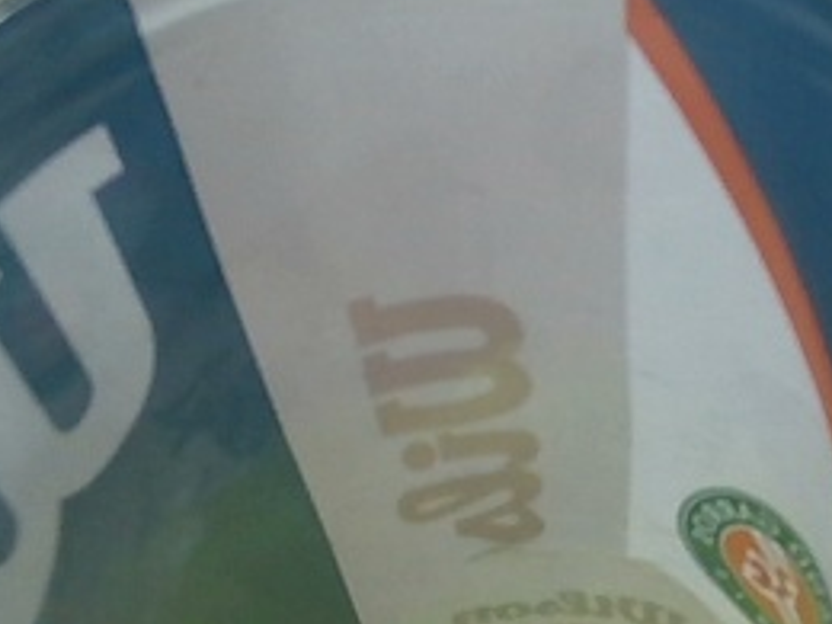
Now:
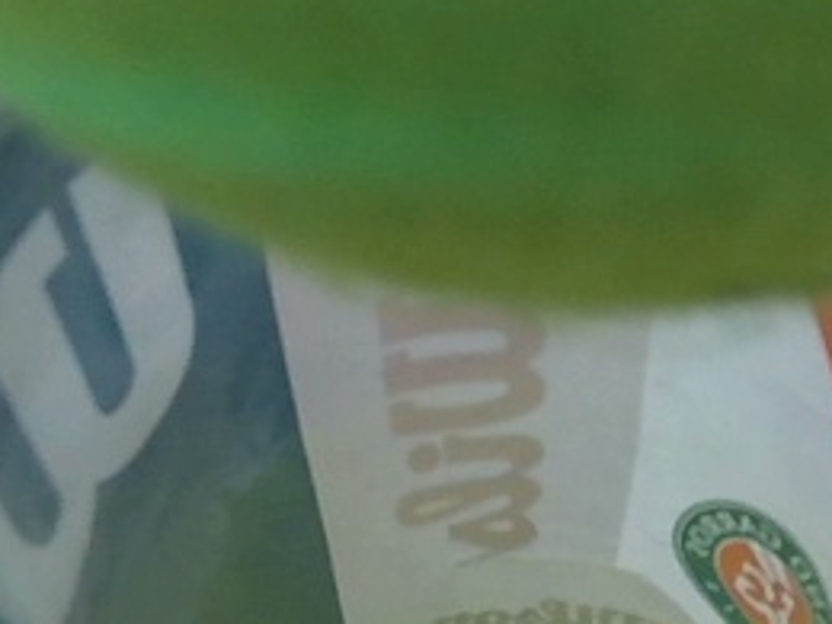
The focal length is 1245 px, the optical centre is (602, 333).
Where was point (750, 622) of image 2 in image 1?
[760, 609]
